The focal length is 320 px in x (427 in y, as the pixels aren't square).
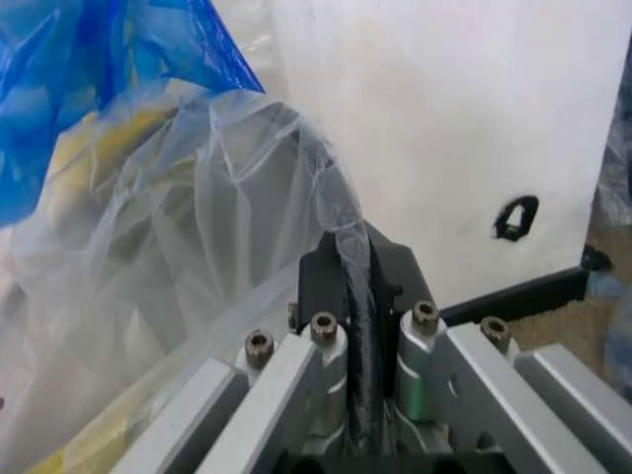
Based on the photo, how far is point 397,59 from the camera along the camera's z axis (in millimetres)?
334

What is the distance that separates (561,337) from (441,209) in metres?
0.247

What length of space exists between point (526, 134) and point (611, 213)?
1.017 feet

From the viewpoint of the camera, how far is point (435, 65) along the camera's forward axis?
0.340 m

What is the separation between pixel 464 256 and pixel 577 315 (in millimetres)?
203

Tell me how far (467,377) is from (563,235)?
505mm

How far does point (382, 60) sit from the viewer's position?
0.333 m

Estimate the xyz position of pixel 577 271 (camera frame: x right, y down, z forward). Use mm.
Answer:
(401, 32, 481)

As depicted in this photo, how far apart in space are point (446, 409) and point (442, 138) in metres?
0.344

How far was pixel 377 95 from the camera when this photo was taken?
34.8cm

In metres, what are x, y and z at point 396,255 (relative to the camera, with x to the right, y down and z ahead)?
(0.027, 0.003, 0.103)

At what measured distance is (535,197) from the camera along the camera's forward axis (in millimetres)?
422

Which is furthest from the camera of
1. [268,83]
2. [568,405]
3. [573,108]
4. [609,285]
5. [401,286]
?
[609,285]

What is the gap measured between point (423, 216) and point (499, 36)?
171 mm

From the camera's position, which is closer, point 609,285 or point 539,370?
point 539,370

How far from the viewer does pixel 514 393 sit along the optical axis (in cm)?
6.0

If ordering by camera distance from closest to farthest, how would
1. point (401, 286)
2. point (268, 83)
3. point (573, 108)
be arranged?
point (401, 286) → point (268, 83) → point (573, 108)

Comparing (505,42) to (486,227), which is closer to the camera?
(505,42)

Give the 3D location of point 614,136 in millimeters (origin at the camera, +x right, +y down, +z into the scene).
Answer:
(517, -137, 541)

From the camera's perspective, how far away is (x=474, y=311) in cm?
49.1

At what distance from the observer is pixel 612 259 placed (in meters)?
0.527

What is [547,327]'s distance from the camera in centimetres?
48.4
